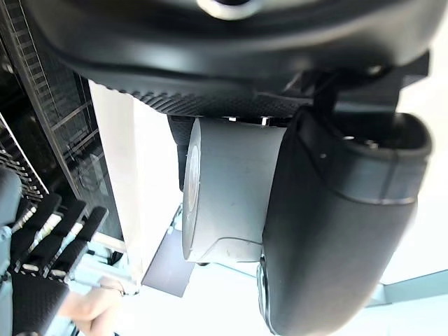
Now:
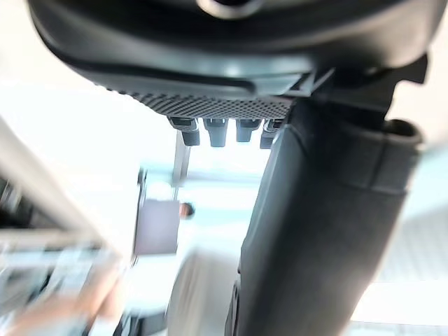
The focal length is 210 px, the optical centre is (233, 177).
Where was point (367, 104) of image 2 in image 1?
on the gripper
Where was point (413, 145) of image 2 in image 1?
on the gripper
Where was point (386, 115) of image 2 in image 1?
on the gripper
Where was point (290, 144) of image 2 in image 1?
on the gripper
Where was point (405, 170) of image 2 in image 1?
on the gripper
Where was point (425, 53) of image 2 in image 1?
on the gripper
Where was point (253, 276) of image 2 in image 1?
on the gripper
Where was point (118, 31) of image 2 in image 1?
on the gripper
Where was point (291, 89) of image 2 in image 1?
on the gripper
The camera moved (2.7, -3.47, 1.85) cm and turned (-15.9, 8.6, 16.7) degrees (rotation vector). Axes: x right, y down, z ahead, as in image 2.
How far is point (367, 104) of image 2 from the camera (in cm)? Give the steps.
In image 1: it moves with the camera, so can't triangulate
Depth ≈ 4.8 cm
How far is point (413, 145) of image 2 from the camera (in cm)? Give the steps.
In image 1: it moves with the camera, so can't triangulate
Depth ≈ 4.5 cm
